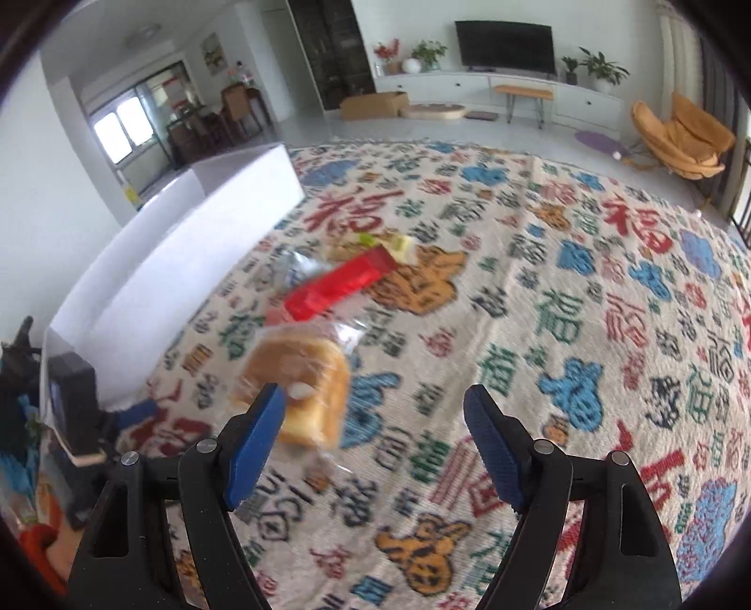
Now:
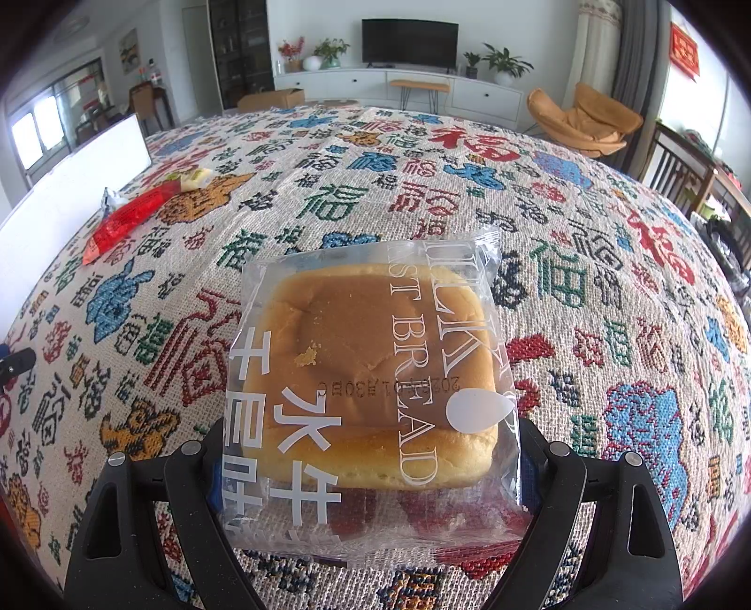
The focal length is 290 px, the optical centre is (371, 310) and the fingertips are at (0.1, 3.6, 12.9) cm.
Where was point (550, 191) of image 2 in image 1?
[696, 294]
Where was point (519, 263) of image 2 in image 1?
[679, 391]
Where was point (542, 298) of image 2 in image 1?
[686, 419]
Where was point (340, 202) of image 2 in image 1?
[567, 319]
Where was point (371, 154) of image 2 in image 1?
[569, 244]
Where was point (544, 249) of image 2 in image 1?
[694, 376]
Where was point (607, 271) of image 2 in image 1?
[724, 391]
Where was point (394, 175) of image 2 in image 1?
[598, 283]
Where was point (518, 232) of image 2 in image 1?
[681, 358]
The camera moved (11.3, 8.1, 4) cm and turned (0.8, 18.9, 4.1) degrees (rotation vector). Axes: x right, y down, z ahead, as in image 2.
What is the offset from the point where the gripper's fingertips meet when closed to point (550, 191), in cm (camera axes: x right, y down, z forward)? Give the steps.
Same point in image 1: (696, 294)
Lens distortion: too large to triangulate
Estimated depth: about 23.5 cm
Right of the camera: about 18.1 cm
Down from the camera: about -12.1 cm
Offset = (right, down, depth) - fingertips = (18.1, -12.1, 23.5) - (0.1, 3.6, 12.9) = (18.0, -15.7, 10.6) cm
Between the fingers? no
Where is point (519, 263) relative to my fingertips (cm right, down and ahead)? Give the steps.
Same point in image 1: (679, 391)
Lens distortion: too large to triangulate
Estimated depth: about 16.1 cm
Right of the camera: about 9.1 cm
Down from the camera: about -2.9 cm
Offset = (right, down, depth) - fingertips = (9.1, -2.9, 16.1) - (0.1, 3.6, 12.9) = (9.0, -6.5, 3.2) cm
Between the fingers? no
